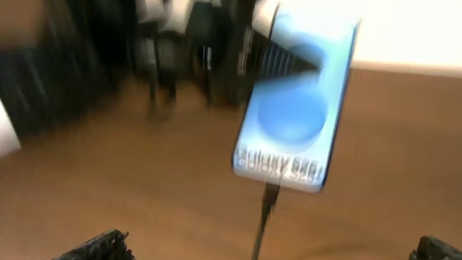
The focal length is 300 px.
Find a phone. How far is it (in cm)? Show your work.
Position in the image: (287, 136)
Edges: (276, 183), (313, 11)
Size in pixels = √((313 − 276)² + (183 − 11)²) = 176 px
Actual size ≈ 13.8 cm
Depth = focal length × actual size / size in pixels = 300 × 13.8 / 176 = 23.5 cm
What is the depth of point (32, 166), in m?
0.63
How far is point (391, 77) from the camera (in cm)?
59.9
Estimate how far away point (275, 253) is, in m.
0.45
